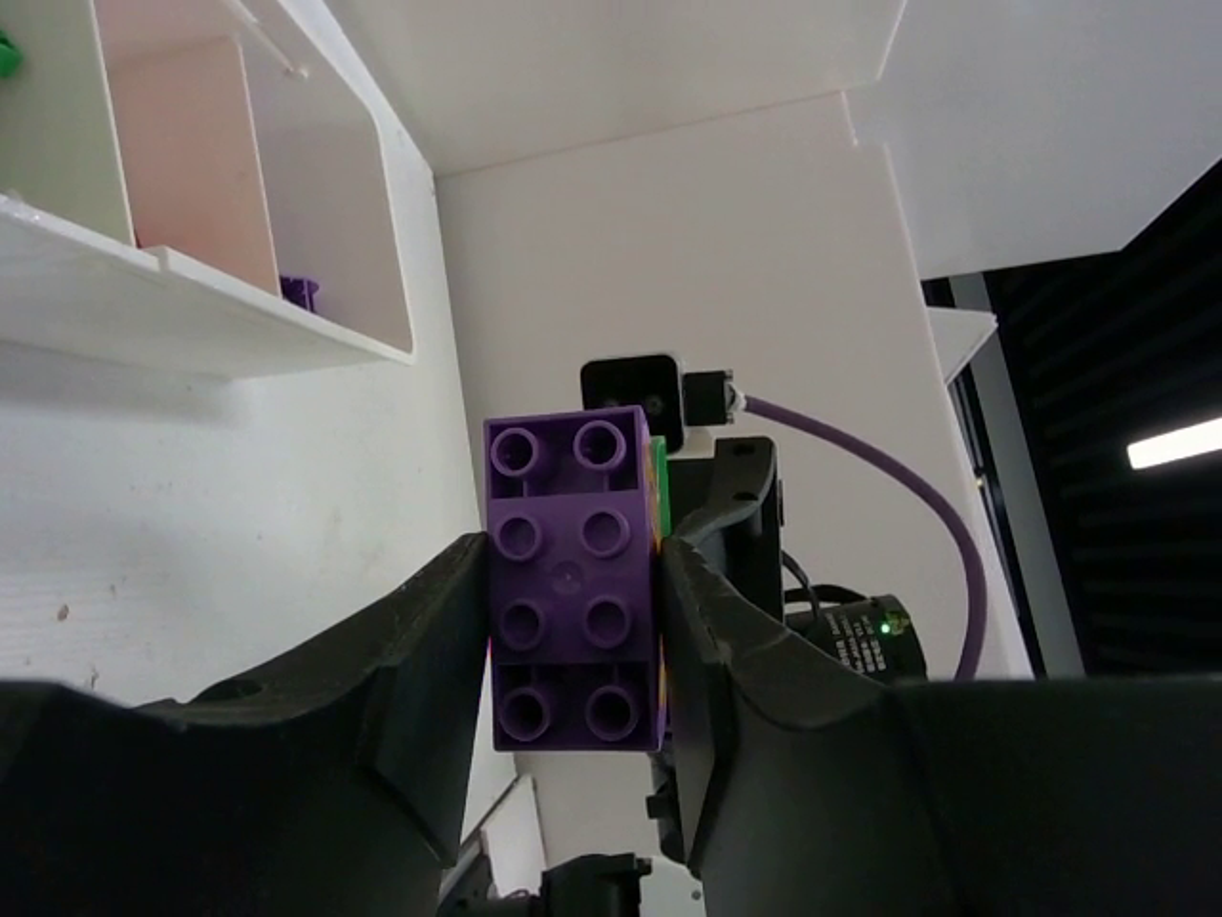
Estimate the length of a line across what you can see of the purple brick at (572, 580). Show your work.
Real size ≈ 6.3 cm
Edge pixels: (566, 415), (579, 747)
Size in the image = √((579 - 566)² + (747 - 415)²) = 332 px
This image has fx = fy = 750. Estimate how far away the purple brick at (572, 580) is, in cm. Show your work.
Distance from the camera = focal length · real size / size in the image = 750 · 6.3 / 332 = 14.2 cm
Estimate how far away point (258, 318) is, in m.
0.255
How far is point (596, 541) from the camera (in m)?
0.139
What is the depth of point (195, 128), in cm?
30.9
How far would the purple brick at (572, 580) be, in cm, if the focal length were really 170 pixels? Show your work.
Distance from the camera = focal length · real size / size in the image = 170 · 6.3 / 332 = 3.2 cm
